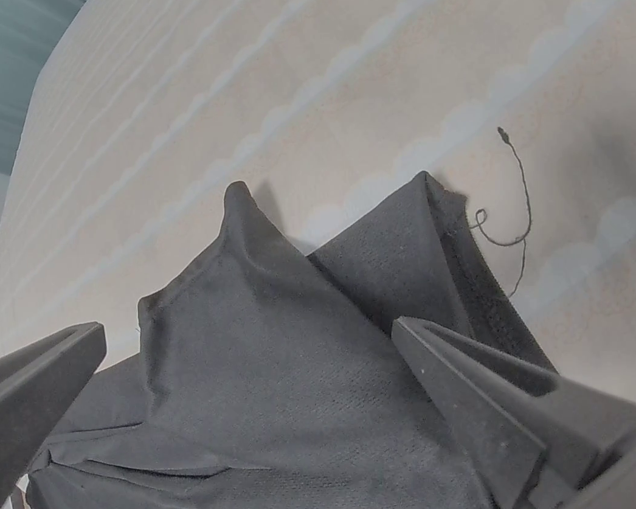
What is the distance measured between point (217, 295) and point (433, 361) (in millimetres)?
133

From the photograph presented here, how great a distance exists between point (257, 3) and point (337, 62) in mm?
119

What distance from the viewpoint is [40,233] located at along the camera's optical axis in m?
0.403

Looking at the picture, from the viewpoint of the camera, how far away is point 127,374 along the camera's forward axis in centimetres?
22.2

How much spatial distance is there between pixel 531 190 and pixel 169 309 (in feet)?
0.708

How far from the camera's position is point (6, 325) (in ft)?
1.509

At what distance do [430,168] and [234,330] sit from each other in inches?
5.19

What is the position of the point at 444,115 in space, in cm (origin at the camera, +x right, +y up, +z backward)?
(6.3, 6.2, -14.0)

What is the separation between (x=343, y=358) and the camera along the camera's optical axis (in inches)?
5.71

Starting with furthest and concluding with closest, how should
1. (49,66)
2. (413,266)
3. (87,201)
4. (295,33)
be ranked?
(49,66) > (87,201) > (295,33) > (413,266)

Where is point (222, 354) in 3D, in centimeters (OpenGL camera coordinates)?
(-5.2, -5.9, -17.8)

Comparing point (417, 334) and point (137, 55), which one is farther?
point (137, 55)

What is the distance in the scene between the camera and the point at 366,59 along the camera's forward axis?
15.9 cm

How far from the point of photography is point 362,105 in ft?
0.522

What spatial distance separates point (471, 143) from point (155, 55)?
0.348 meters

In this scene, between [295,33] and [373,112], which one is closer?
[373,112]

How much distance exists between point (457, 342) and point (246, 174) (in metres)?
0.155

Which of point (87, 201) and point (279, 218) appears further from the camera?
point (87, 201)

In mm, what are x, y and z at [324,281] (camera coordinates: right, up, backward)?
(3, -12, -148)

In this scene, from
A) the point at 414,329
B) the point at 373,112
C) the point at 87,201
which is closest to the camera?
the point at 414,329

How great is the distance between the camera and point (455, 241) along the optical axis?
13.1 cm

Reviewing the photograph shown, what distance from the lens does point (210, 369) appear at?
18.1 cm

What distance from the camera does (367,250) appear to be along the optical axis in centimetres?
14.4
